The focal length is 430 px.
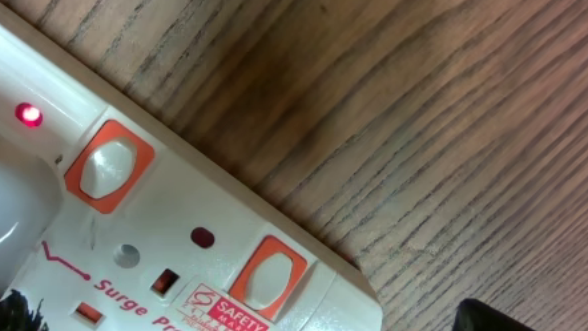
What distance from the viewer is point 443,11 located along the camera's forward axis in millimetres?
132

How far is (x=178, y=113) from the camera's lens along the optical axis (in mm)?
130

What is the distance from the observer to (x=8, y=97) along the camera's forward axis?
3.96 inches

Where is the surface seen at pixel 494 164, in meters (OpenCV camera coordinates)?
(0.065, 0.000, 0.149)

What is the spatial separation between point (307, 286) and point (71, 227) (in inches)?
2.68

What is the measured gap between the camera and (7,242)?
0.253ft

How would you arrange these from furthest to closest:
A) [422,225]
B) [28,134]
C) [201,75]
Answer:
[422,225] → [201,75] → [28,134]

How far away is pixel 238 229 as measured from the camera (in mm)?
120

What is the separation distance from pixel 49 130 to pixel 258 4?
6.8 cm

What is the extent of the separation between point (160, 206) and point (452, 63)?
0.319 ft

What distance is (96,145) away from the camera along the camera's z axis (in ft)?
0.35

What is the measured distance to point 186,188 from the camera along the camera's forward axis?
0.379 ft

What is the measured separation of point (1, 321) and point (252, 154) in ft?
0.27

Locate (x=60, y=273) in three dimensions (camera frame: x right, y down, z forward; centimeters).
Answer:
(-6.4, 2.9, 11.1)

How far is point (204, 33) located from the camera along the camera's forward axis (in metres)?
0.12

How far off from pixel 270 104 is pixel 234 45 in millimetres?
21

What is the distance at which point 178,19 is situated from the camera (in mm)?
122

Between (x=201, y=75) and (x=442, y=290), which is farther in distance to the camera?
(x=442, y=290)

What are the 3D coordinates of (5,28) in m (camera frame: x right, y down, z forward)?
(-0.073, -0.035, 0.101)

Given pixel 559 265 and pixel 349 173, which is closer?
pixel 349 173

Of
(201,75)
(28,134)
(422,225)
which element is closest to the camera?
(28,134)

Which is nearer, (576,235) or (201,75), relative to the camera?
(201,75)

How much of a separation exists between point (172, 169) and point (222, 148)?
2.4 centimetres
